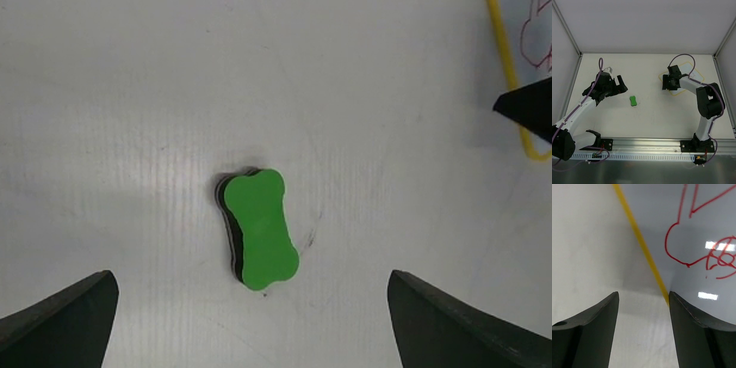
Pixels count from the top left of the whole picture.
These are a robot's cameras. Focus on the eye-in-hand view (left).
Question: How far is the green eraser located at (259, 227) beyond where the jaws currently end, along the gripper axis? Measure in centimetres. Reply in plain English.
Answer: 10.4 cm along the approach axis.

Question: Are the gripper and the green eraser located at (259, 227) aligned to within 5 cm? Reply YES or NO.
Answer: NO

